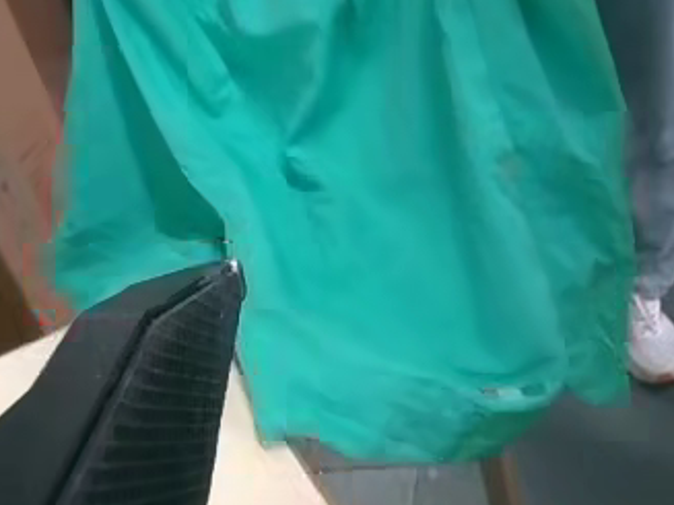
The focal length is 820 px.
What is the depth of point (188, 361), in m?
0.084
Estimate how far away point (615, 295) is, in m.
0.429
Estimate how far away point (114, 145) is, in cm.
41.9
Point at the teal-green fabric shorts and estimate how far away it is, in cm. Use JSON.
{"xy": [349, 126], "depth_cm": 43.0}
